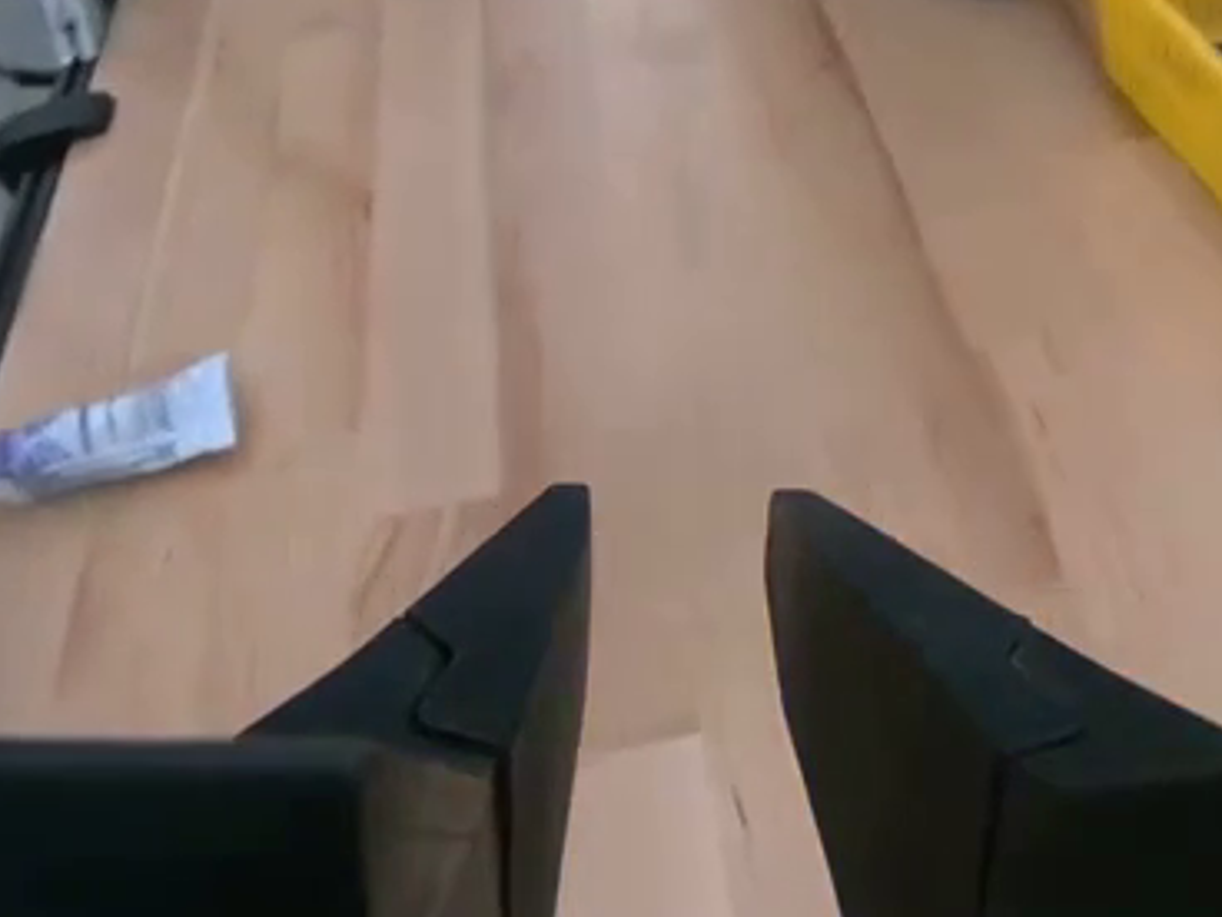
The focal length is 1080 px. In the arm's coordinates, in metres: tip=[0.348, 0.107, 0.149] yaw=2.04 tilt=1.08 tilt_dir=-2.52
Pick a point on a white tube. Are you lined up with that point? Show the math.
White tube: pixel (87, 433)
Spot straight below the gripper: (844, 905)
Offset right in the image ≈ -0.216 m
Offset up in the image ≈ 0.142 m
Image right, in the arm's axes = (cos(yaw), sin(yaw)) = (cos(2.04), sin(2.04)) = (-0.452, 0.892)
Image up, in the arm's axes = (-sin(yaw), cos(yaw)) = (-0.892, -0.452)
Move = offset right × image right + offset up × image up = -0.216 × (-0.452, 0.892) + 0.142 × (-0.892, -0.452) = (-0.029, -0.257) m
Target = tip + move = (0.348, 0.107) + (-0.029, -0.257) = (0.319, -0.150) m
Length of the move = √((-0.029)² + (-0.257)²) = 0.259 m
Lined up (within 0.02 m)? 0.259 ≥ 0.02, so no
